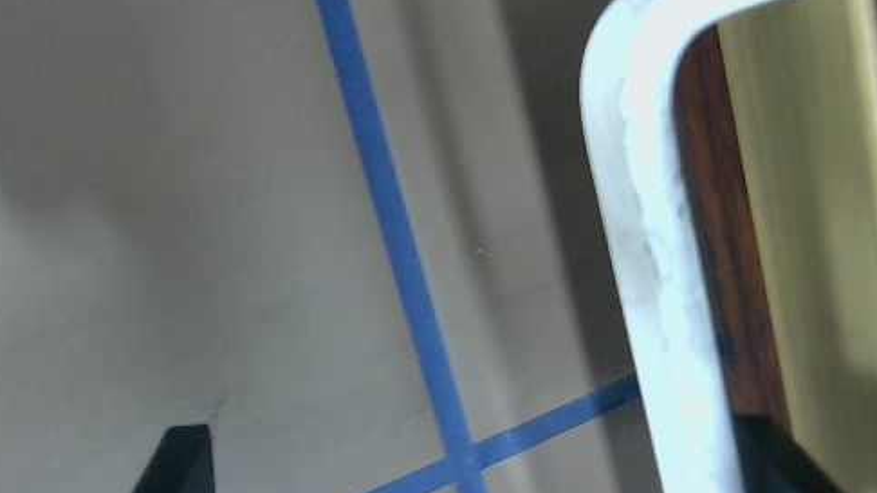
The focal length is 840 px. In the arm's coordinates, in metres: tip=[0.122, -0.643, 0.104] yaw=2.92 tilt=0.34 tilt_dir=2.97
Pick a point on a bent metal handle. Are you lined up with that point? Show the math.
Bent metal handle: pixel (659, 242)
Where the gripper would land: (327, 295)
Gap right in the picture ≈ 0.019 m
Gap up in the picture ≈ 0.043 m
Picture right, in the arm's axes = (cos(yaw), sin(yaw)) = (cos(2.92), sin(2.92)) = (-0.976, 0.220)
Picture up, in the arm's axes = (-sin(yaw), cos(yaw)) = (-0.220, -0.976)
Move = gap right × picture right + gap up × picture up = 0.019 × (-0.976, 0.220) + 0.043 × (-0.220, -0.976) = (-0.028, -0.038) m
New position = tip + move = (0.122, -0.643) + (-0.028, -0.038) = (0.094, -0.681) m
Distance to move = √((-0.028)² + (-0.038)²) = 0.047 m
Lined up (within 0.02 m)? 0.047 ≥ 0.02, so no
